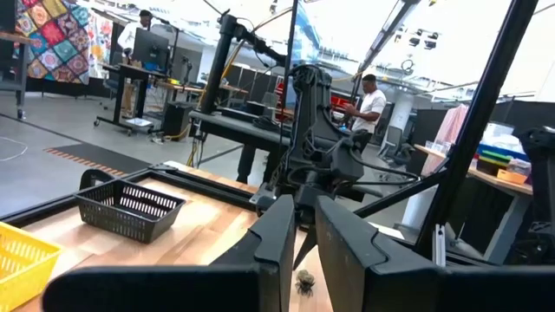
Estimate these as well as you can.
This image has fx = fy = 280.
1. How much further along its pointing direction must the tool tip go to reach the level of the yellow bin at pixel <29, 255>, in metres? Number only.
0.180
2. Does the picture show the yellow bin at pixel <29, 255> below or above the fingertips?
below
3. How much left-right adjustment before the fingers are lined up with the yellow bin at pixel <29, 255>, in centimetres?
31.5 to the left
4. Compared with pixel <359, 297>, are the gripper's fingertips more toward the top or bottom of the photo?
top
